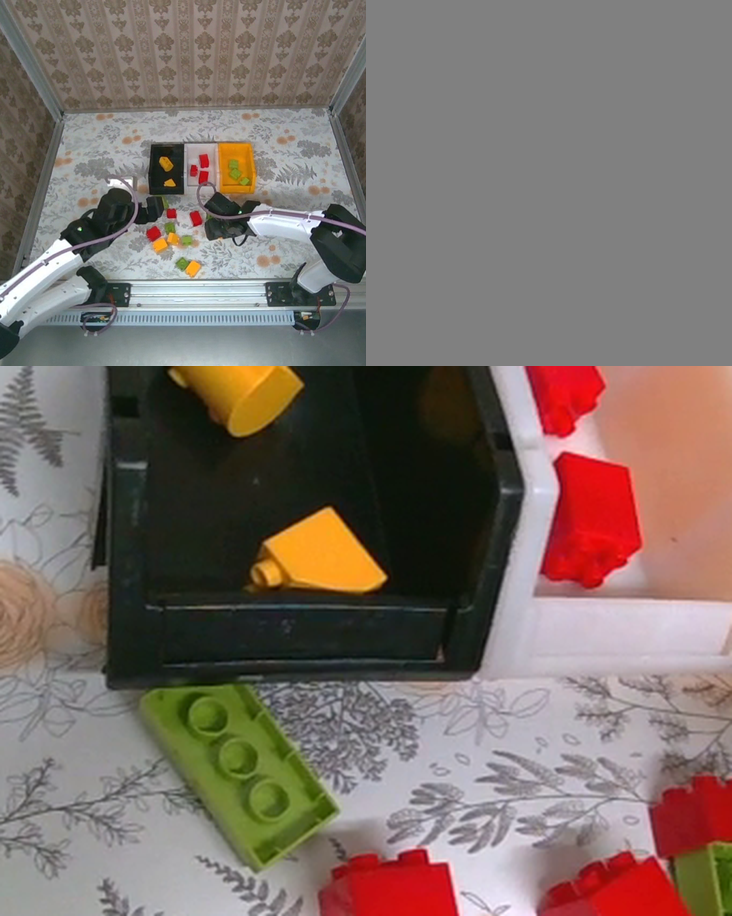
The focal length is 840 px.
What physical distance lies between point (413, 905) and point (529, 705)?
108mm

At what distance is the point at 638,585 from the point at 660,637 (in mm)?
63

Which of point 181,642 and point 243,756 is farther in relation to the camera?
point 243,756

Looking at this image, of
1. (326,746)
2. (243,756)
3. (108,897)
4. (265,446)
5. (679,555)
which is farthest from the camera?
(679,555)

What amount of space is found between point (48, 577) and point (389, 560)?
12.3 cm

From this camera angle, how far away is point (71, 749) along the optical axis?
251 mm

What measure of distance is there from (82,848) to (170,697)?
0.052 metres

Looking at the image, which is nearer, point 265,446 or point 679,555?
point 265,446

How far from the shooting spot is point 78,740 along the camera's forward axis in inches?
9.95

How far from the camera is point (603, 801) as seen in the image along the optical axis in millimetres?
311

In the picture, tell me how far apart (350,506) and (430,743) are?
0.318ft

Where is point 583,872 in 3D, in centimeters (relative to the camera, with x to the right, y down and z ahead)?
(7.5, 8.0, 28.8)

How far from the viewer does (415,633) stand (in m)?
0.265

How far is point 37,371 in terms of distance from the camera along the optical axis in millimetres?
305

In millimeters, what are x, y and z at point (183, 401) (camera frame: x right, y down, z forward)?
(-69, -90, 317)

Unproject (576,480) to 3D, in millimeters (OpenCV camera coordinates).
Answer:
(81, -62, 328)

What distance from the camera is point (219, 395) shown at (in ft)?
0.992

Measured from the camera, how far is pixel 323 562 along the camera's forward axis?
10.65 inches

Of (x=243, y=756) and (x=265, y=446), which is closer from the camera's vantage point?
(x=243, y=756)

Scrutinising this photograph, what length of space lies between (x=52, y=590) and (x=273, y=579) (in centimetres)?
7.3

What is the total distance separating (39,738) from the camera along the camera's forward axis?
0.817 ft

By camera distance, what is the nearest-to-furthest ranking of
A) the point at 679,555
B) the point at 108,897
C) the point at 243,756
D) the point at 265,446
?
the point at 108,897 < the point at 243,756 < the point at 265,446 < the point at 679,555

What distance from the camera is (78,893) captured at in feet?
0.768
